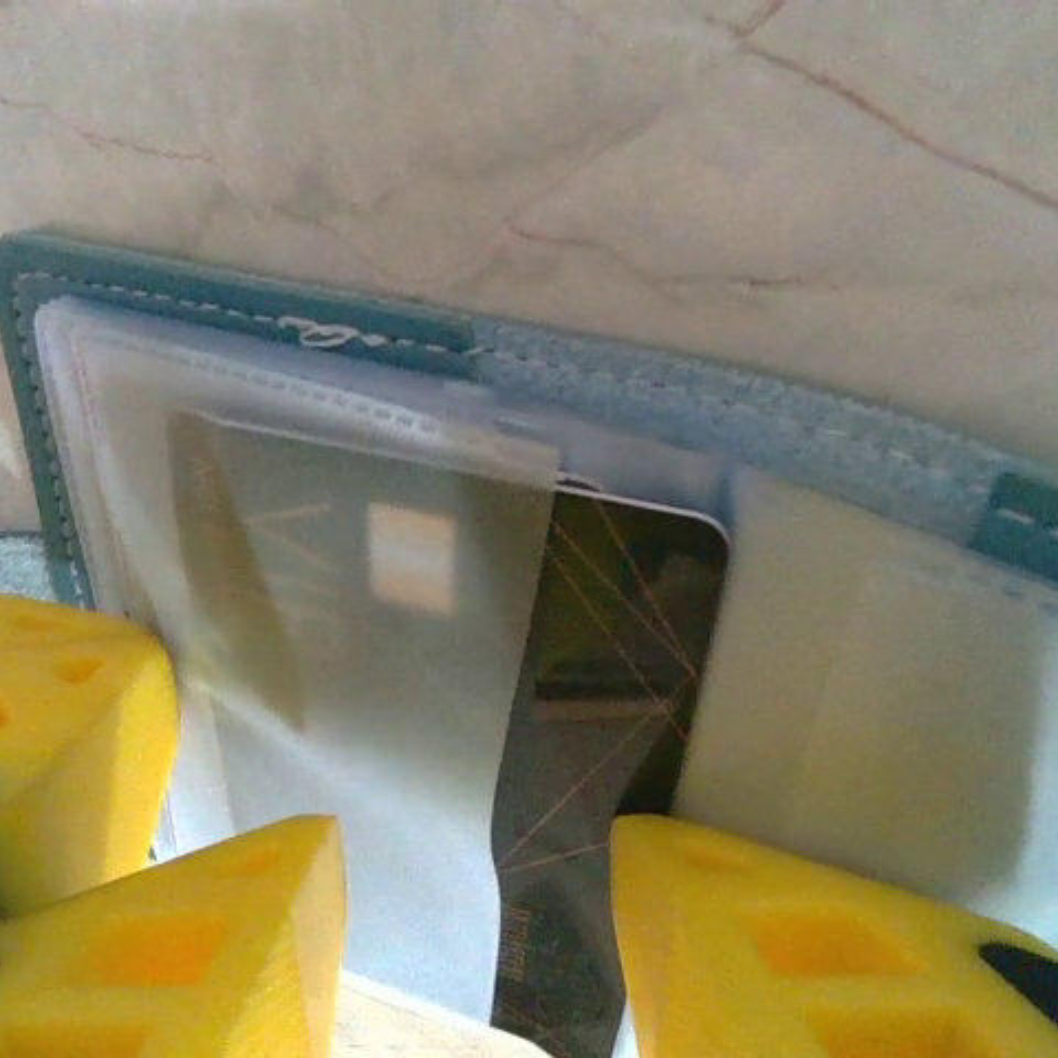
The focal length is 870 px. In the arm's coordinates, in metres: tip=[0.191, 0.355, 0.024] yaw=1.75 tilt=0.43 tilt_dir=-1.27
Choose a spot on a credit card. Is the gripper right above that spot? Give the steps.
Credit card: at (620, 640)
Going straight down, the gripper lands at: (498, 824)
Gap right in the image ≈ 0.012 m
Gap up in the image ≈ 0.028 m
Image right, in the arm's axes = (cos(yaw), sin(yaw)) = (cos(1.75), sin(1.75)) = (-0.178, 0.984)
Image up, in the arm's axes = (-sin(yaw), cos(yaw)) = (-0.984, -0.178)
Move = gap right × image right + gap up × image up = 0.012 × (-0.178, 0.984) + 0.028 × (-0.984, -0.178) = (-0.030, 0.007) m
Goal = tip + move = (0.191, 0.355) + (-0.030, 0.007) = (0.161, 0.362) m
Length of the move = √((-0.030)² + 0.007²) = 0.031 m
Lined up (within 0.02 m)? 0.031 ≥ 0.02, so no
